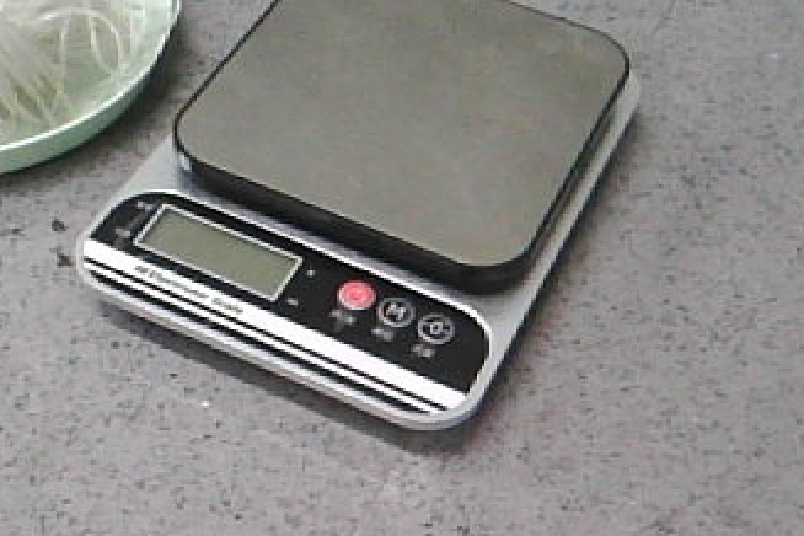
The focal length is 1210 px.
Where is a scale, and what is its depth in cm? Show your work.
Position in the image: (360, 202)
Opposite edges: (202, 87), (549, 266)
Size in pixels = √((549 - 202)² + (266 - 87)²) = 390 px
True size ≈ 14.0 cm
Distance from the camera = focal length · true size / size in pixels = 1210 · 14.0 / 390 = 43.4 cm
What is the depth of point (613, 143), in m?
0.461
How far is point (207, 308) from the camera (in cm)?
39.6
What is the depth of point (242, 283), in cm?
40.3
